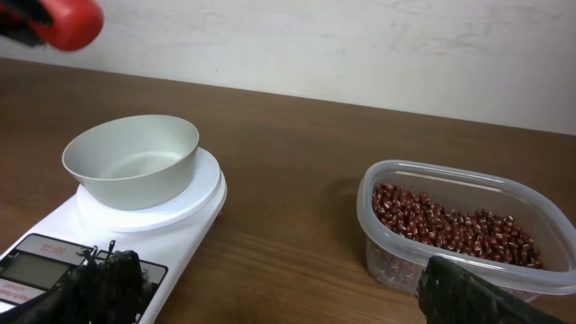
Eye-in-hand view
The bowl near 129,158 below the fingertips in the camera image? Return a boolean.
false
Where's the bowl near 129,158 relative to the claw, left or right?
left
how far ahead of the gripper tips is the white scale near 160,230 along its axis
~5.8 in
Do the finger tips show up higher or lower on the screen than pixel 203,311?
higher
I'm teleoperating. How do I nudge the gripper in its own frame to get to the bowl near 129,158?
left 7.1 in, down 2.5 in and forward 9.0 in
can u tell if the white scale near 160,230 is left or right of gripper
left
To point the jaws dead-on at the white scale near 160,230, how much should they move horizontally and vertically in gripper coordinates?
left 4.6 in and down 4.0 in
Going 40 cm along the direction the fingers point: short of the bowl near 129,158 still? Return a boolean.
false
